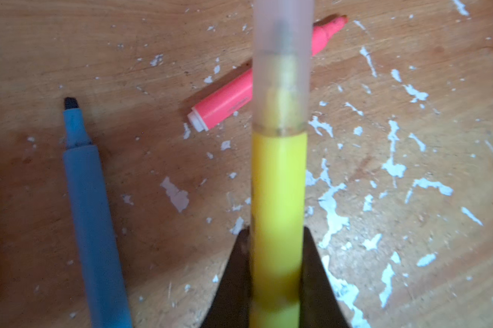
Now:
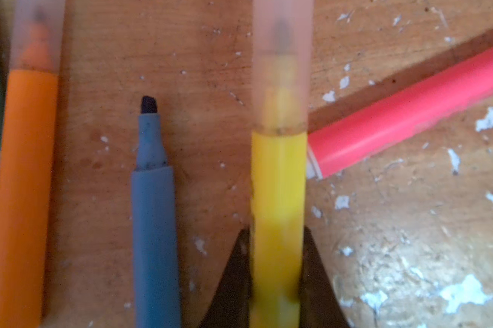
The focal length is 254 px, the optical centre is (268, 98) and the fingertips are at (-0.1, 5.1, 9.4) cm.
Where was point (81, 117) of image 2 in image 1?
[5, 126]
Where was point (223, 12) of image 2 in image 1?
[124, 31]
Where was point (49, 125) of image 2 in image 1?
out of view
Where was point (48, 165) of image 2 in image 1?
out of view
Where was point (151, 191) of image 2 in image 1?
[82, 165]
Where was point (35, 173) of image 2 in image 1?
out of view
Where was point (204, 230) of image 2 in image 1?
[129, 187]
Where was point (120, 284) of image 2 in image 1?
[61, 248]
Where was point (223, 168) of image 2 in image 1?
[138, 140]
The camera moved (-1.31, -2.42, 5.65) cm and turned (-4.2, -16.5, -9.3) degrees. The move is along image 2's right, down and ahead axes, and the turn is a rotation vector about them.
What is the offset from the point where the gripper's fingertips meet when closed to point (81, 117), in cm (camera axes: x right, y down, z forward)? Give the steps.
Match in image 1: (5, 126)
Lens distortion: small
Corrected for the turn = (5, 126) rotated by (4.2, 16.5, 9.3) degrees = (125, 74)
Shift in x = 125 - 81 = 44 px
Pixels from centre = 125 - 268 = -143 px
Depth = (focal length * move right - pixels from centre * move ahead) / shift = (254 * (-1.31) - (-143) * 5.65) / 44 = (-332.74 - (-807.95)) / 44 = 475.21 / 44 = 10.8 cm
Right of the camera = (x - centre x) * depth / focal length = (81 - 268) * 10.8 / 254 = -8.0 cm
Down from the camera = (y - centre y) * depth / focal length = (117 - 98) * 10.8 / 254 = 0.8 cm
Offset = (right, down, depth) - fingertips = (-8.0, 0.8, 10.8) - (-0.1, 5.1, 9.4) = (-7.9, -4.3, 1.4) cm
Would the fingertips close on that exact spot? no
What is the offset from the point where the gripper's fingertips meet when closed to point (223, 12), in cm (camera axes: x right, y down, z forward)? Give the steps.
Match in image 1: (124, 31)
Lens distortion: small
Corrected for the turn = (124, 31) rotated by (4.2, 16.5, 9.3) degrees = (219, 4)
Shift in y = 4 - 12 = -8 px, too small to triangulate
Estimated depth: about 11.0 cm
Right of the camera: about -2.0 cm
Down from the camera: about -3.5 cm
Offset = (right, down, depth) - fingertips = (-2.0, -3.5, 11.0) - (-0.1, 5.1, 9.4) = (-1.9, -8.6, 1.6) cm
Would the fingertips close on that exact spot? no
